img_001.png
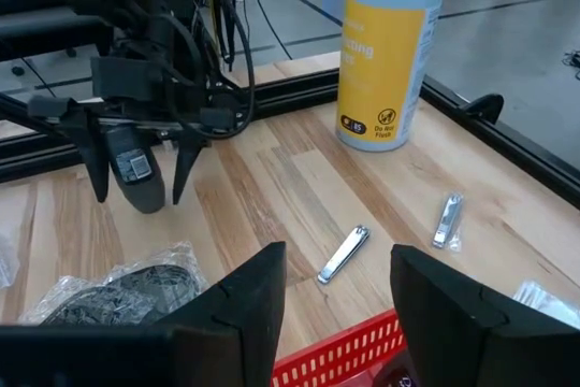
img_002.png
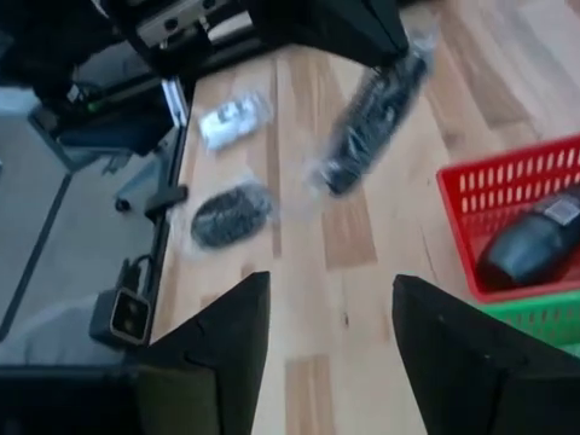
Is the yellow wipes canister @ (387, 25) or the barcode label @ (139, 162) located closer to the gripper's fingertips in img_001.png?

the barcode label

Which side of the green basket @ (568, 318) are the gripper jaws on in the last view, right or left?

left

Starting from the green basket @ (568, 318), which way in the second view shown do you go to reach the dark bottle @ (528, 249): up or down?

up

